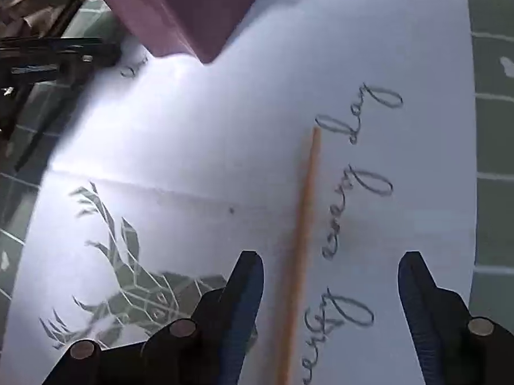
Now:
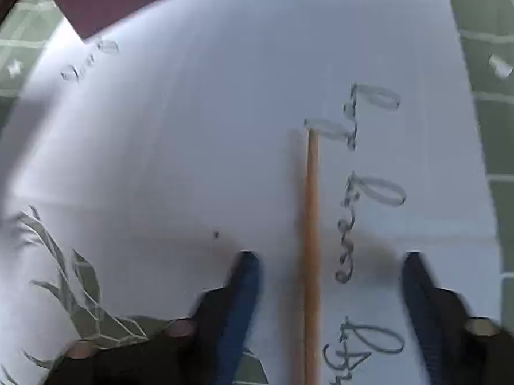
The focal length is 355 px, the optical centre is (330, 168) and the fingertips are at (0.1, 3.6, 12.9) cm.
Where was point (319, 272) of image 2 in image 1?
[309, 248]
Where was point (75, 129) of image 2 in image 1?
[127, 119]
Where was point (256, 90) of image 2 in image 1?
[276, 90]
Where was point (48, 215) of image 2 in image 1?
[104, 189]
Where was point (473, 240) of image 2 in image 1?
[453, 232]
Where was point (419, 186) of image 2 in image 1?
[410, 179]
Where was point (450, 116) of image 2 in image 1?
[449, 114]
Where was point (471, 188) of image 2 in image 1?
[461, 185]
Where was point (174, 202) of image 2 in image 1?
[202, 182]
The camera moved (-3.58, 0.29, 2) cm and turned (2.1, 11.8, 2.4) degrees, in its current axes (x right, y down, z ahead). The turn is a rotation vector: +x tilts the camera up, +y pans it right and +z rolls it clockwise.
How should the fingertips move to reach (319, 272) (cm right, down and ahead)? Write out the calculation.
Match in image 1: (309, 248)
Lens distortion: small
With the camera's turn undone = (309, 248) rotated by (-2.1, -11.8, -2.4) degrees = (237, 267)
Disparity in x = 237 - 319 = -82 px
Pixels from centre = 237 - 330 = -93 px
Depth = (focal length * move right - pixels from centre * move ahead) / disparity = (355 * (-3.58) - (-93) * 2) / (-82) = (-1270.9 - (-186)) / (-82) = -1084.9 / (-82) = 13.2 cm
Right of the camera = (x - centre x) * depth / focal length = (319 - 330) * 13.2 / 355 = -0.4 cm
Down from the camera = (y - centre y) * depth / focal length = (272 - 168) * 13.2 / 355 = 3.9 cm
Offset = (right, down, depth) - fingertips = (-0.4, 3.9, 13.2) - (0.1, 3.6, 12.9) = (-0.5, 0.3, 0.3) cm
Would closing now pinch that exact spot? yes
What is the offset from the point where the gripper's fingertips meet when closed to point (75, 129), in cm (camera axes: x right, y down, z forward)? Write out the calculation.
Match in image 1: (127, 119)
Lens distortion: too large to triangulate
Depth by eye ~ 16.2 cm
Right of the camera ~ -14.5 cm
Down from the camera ~ -2.2 cm
Offset = (right, down, depth) - fingertips = (-14.5, -2.2, 16.2) - (0.1, 3.6, 12.9) = (-14.6, -5.8, 3.3) cm
Would closing now pinch that exact spot? no
